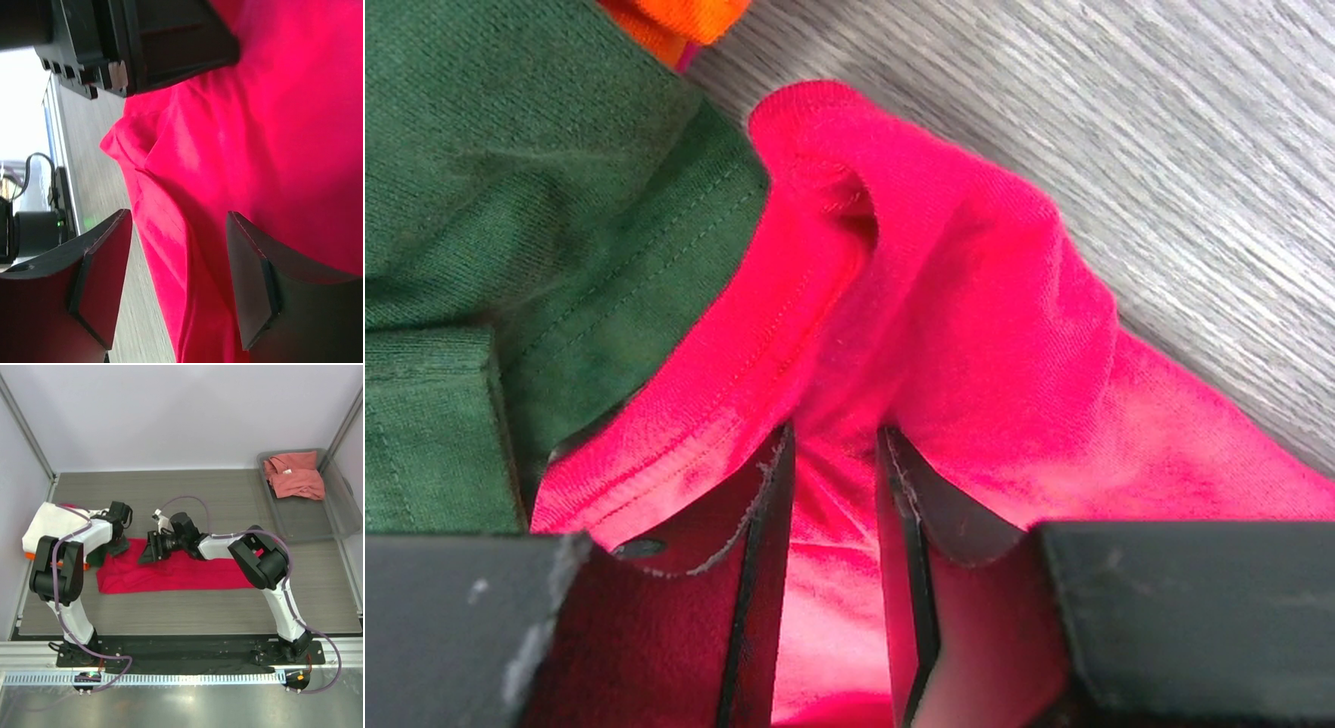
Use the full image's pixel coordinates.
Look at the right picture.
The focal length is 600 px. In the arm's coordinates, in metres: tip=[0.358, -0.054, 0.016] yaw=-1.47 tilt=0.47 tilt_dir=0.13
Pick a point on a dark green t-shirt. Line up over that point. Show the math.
Dark green t-shirt: at (517, 228)
Where the gripper would land: (838, 439)
Offset right in the image ~ -0.053 m
Offset up in the image ~ 0.058 m
Image right, in the arm's axes = (cos(yaw), sin(yaw)) = (cos(-1.47), sin(-1.47)) = (0.101, -0.995)
Image up, in the arm's axes = (-sin(yaw), cos(yaw)) = (0.995, 0.101)
Move = offset right * image right + offset up * image up = -0.053 * (0.101, -0.995) + 0.058 * (0.995, 0.101) = (0.052, 0.059) m
Goal = tip + move = (0.358, -0.054) + (0.052, 0.059) = (0.410, 0.005) m
Distance to move = sqrt(0.052**2 + 0.059**2) = 0.079 m
Lined up before the move (within 0.02 m)? 0.079 >= 0.02, so no
